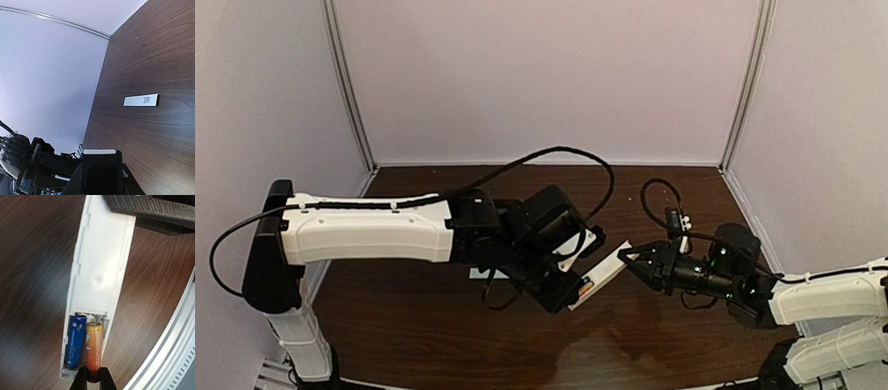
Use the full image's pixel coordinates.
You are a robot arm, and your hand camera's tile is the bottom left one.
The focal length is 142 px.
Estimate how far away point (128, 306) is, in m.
0.245
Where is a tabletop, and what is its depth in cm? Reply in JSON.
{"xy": [16, 258], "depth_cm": 22.2}
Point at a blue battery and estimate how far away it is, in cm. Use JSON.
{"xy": [75, 340], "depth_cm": 8.5}
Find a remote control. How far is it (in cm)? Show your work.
Position in the image: (101, 266)
Endpoints: (69, 284), (119, 294)
Apparent span = √((119 - 69)² + (294 - 284)²) = 51 px
Actual span ≈ 2.8 cm
Depth = focal length · actual span / apparent span = 142 · 2.8 / 51 = 7.8 cm
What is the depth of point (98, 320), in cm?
8.6
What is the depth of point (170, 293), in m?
0.262
